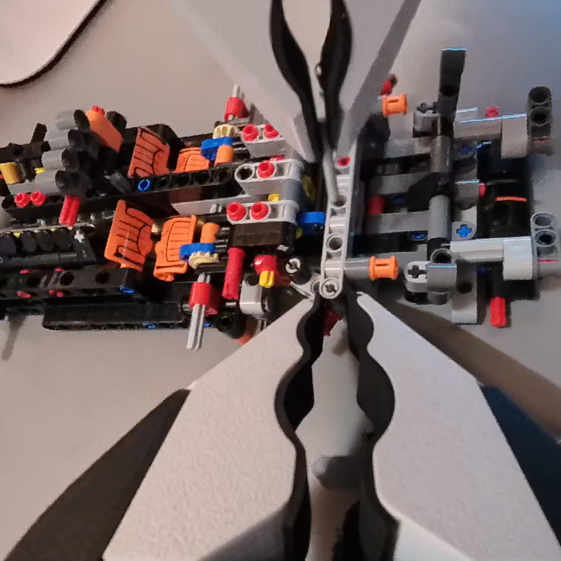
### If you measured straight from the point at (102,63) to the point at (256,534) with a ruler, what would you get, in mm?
286

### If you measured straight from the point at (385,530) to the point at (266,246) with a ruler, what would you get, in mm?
110

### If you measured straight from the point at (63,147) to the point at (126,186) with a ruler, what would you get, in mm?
22

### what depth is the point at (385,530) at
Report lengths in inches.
2.5

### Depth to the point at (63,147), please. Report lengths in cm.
17.4

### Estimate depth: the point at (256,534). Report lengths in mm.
63

